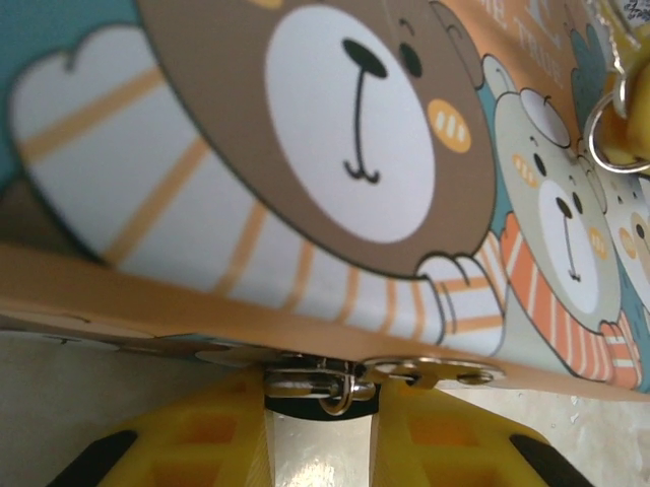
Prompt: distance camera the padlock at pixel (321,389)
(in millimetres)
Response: 71

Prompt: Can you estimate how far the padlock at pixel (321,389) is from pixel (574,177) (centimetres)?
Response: 6.6

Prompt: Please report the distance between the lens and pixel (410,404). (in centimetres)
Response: 7.4

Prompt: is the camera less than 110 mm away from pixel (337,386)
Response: Yes

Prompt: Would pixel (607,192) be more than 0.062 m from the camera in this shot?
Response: Yes

